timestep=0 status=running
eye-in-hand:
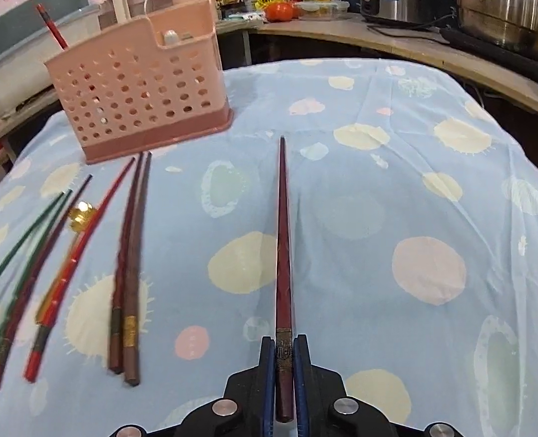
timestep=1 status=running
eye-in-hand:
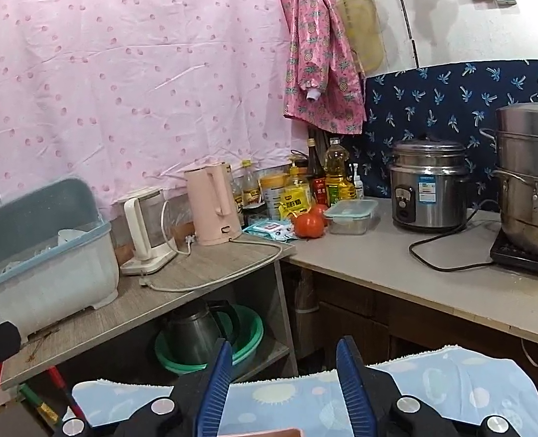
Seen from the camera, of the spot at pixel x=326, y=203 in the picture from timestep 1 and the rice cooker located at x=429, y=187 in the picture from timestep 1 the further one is the spot at pixel x=326, y=203 in the picture from timestep 1.
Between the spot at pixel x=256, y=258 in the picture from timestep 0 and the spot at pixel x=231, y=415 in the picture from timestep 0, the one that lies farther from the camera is the spot at pixel x=256, y=258 in the picture from timestep 0.
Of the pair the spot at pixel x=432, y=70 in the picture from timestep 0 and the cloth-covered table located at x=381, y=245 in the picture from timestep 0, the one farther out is the spot at pixel x=432, y=70 in the picture from timestep 0.
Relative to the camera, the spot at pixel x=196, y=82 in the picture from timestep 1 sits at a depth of 39.6 in.
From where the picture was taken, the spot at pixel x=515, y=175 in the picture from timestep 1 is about 17.7 in away.
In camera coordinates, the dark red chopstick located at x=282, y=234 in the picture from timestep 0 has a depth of 7.3 in.
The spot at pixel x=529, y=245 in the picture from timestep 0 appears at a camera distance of 6.1 in.
